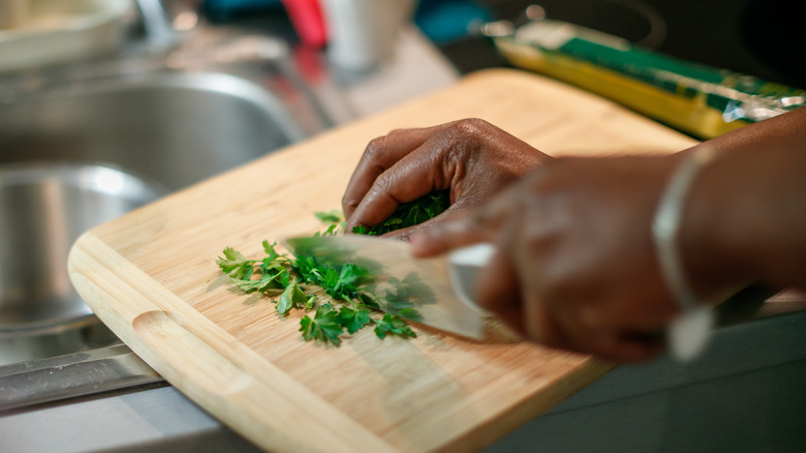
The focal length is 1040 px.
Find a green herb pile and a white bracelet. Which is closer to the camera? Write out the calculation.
Green herb pile: pixel (336, 281), depth ≈ 51.6 cm
White bracelet: pixel (671, 264), depth ≈ 36.6 cm
Depths: 36.6 < 51.6
Closer to the camera: white bracelet
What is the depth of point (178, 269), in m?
0.545
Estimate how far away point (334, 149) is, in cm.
65.2
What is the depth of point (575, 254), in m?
0.382
